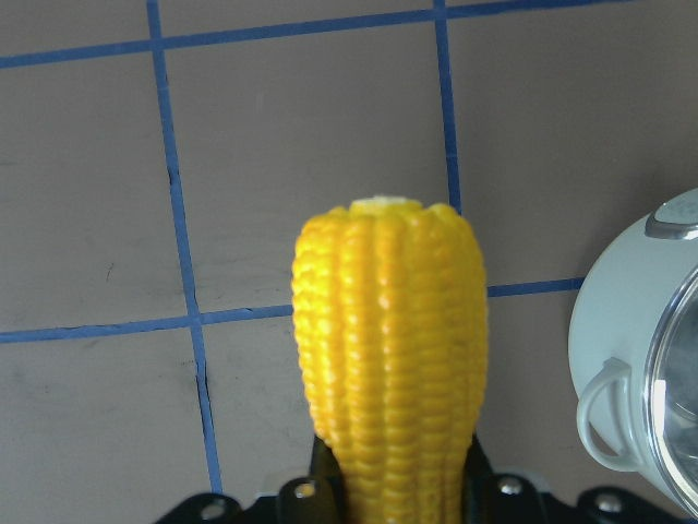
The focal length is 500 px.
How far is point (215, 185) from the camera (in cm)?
43.8
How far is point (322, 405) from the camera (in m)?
0.126
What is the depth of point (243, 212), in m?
0.441
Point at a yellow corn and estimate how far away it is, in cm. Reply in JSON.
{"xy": [388, 284], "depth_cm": 11.5}
